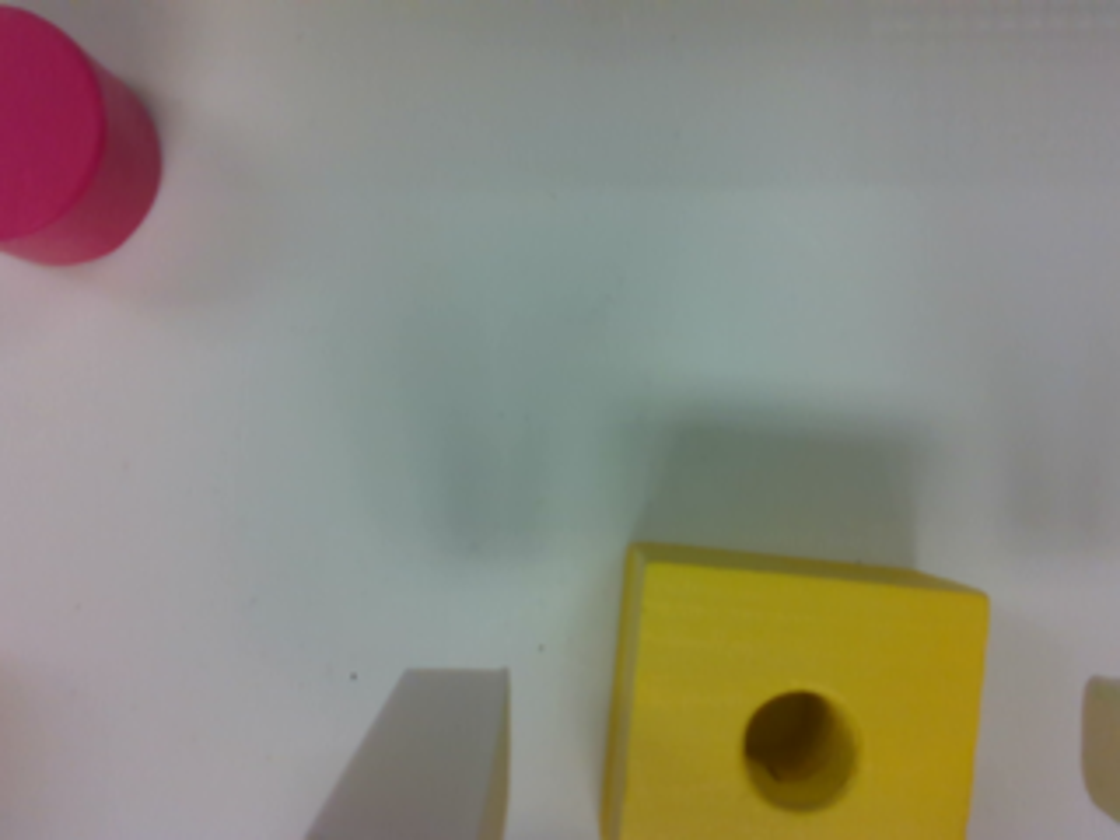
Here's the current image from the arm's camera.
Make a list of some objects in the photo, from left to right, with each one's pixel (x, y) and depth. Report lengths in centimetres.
pink cylinder: [78, 152]; 15.6 cm
yellow wooden block: [757, 698]; 14.7 cm

